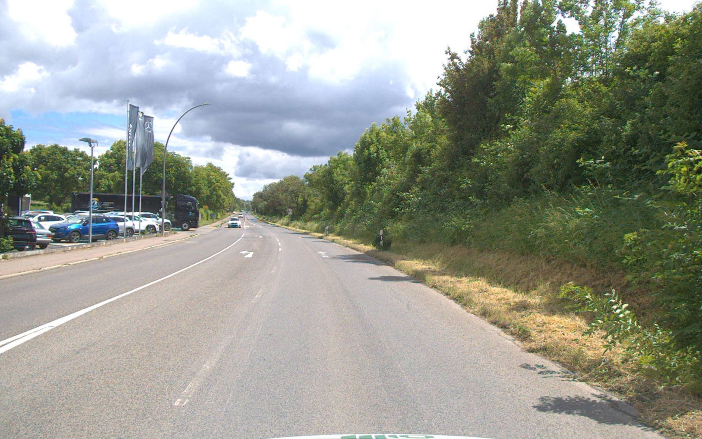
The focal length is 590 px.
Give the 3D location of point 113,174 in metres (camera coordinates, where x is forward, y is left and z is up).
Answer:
(72.89, 30.02, 4.88)

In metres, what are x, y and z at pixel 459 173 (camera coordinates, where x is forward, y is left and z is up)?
(22.85, -3.98, 1.58)

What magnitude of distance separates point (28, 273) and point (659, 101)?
16106 millimetres

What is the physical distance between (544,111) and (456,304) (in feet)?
27.0

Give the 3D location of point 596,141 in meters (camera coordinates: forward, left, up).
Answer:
(13.29, -5.40, 1.60)

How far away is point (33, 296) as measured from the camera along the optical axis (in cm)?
1163

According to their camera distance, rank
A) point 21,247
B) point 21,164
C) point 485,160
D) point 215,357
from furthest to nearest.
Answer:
point 21,247 → point 21,164 → point 485,160 → point 215,357

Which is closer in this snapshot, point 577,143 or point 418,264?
point 577,143

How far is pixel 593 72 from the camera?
15.5 meters

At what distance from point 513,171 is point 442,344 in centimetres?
1067

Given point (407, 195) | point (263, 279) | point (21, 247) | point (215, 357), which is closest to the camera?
point (215, 357)

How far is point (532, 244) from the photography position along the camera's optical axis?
12895 millimetres

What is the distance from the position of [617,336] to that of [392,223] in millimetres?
25381

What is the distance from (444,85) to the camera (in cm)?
2669

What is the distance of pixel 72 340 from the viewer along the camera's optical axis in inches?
290

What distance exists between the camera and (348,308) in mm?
9926

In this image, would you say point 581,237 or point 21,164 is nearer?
point 581,237

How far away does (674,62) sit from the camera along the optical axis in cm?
1181

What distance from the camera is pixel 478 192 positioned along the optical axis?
68.0ft

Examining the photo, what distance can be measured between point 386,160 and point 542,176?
36.3m

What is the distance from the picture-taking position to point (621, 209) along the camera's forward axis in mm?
9702

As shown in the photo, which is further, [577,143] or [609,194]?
[577,143]

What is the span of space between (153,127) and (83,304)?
128ft
